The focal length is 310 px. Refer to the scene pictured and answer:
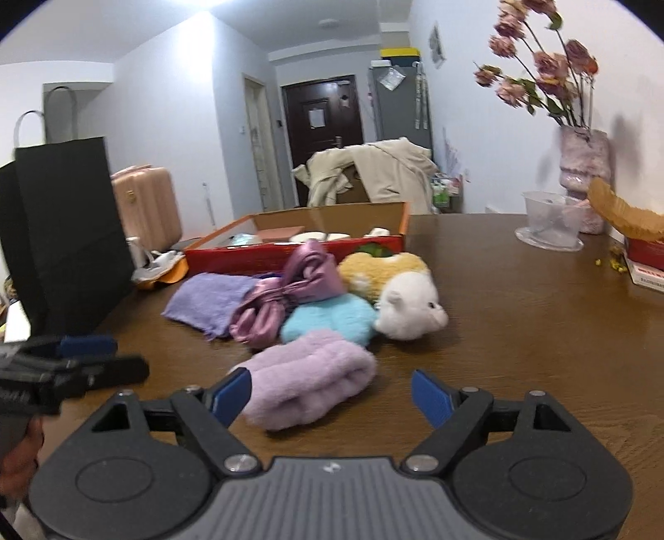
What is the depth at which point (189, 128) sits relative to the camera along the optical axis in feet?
8.02

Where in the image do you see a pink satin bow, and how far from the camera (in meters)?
(286, 290), 0.302 meters

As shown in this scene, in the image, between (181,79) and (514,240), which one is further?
(181,79)

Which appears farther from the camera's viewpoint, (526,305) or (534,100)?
(534,100)

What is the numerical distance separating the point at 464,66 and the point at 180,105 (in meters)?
2.56

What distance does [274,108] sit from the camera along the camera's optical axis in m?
3.89

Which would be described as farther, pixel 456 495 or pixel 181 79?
pixel 181 79

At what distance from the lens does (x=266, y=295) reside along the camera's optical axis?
0.30 m

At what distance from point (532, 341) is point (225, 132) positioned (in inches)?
124.30

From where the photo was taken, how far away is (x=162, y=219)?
68.2 centimetres

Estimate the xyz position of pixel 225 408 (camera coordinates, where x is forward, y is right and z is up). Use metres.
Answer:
(0.106, -0.041, -0.041)

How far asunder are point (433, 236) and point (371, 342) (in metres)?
0.35

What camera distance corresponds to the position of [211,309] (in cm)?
34.8

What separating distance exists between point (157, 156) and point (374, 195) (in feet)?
8.81

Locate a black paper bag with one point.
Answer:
(70, 232)

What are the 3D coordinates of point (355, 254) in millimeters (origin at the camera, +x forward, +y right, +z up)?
(341, 24, 50)

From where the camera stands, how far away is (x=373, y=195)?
1.19 m

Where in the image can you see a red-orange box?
[290,249]

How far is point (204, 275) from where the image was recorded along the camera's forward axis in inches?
15.77

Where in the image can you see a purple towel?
(207,300)

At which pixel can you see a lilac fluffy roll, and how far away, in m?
(315,369), 0.213 m

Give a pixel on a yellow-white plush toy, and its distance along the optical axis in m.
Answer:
(407, 299), 0.257 m

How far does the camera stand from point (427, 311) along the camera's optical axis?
25.8cm
